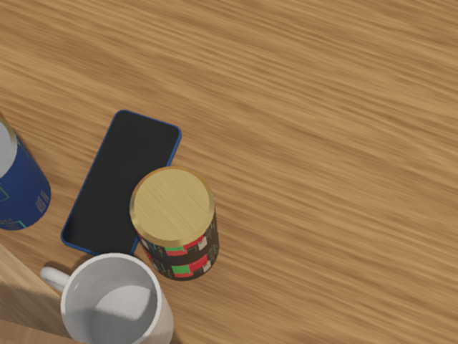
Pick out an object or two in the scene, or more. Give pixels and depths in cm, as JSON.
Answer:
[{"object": "can", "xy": [176, 222], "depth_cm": 56.9}]

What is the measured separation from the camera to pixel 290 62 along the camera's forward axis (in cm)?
75.7

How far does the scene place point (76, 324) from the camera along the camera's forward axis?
1.958 feet

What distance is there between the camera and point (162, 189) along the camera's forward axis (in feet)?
1.90

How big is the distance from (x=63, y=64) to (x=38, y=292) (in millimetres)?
235

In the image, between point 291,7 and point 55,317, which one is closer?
point 55,317

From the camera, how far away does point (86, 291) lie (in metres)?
0.62

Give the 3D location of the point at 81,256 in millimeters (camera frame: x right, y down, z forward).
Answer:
(-136, 78, 687)

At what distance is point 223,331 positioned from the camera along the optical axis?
2.165 ft

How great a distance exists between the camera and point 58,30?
30.55 inches

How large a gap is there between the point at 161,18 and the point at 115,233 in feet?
0.78

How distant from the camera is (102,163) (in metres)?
0.71

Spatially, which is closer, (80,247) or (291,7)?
(80,247)

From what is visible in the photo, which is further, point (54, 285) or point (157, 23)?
point (157, 23)

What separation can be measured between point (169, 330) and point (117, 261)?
0.274ft

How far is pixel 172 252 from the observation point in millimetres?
581

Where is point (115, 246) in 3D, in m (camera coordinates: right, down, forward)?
(-0.103, 0.068, 0.681)
